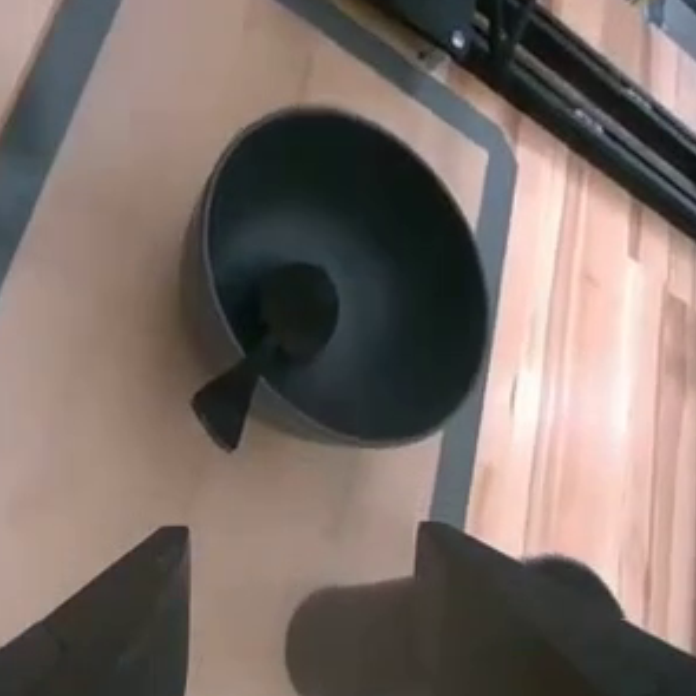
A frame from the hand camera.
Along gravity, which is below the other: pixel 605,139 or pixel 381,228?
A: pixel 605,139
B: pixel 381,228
A
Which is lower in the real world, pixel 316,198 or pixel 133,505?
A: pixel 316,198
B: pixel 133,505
B
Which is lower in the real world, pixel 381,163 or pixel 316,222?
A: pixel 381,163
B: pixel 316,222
B
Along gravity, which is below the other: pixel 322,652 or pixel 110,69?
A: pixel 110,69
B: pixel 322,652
A
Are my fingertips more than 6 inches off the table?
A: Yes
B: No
A
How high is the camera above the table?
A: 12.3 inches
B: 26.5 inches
A
